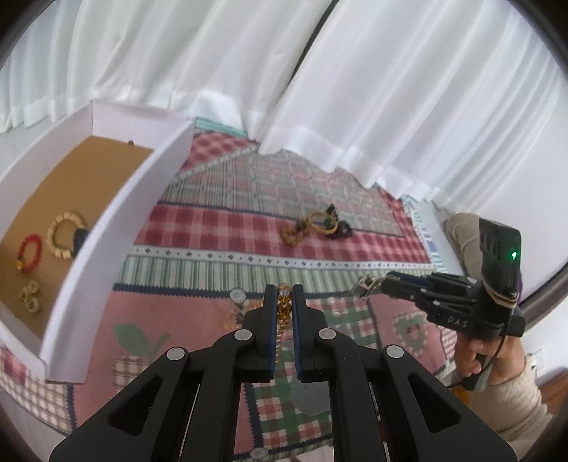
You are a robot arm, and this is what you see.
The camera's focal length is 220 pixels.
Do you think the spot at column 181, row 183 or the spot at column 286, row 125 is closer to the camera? the spot at column 181, row 183
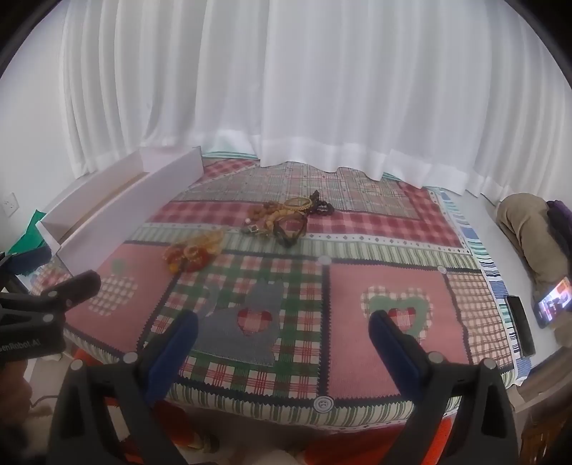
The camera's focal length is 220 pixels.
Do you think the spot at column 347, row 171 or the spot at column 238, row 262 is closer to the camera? the spot at column 238, row 262
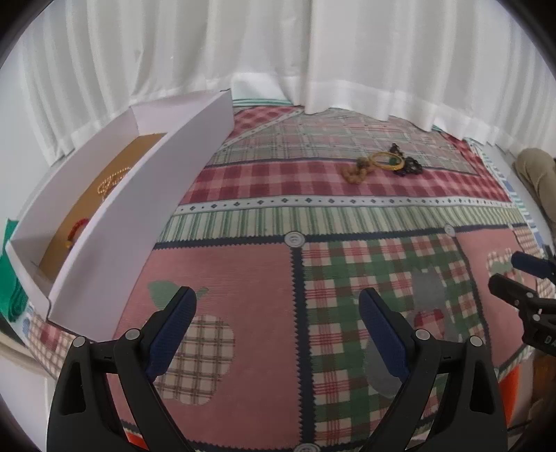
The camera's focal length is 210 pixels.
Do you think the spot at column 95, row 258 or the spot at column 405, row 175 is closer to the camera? the spot at column 95, row 258
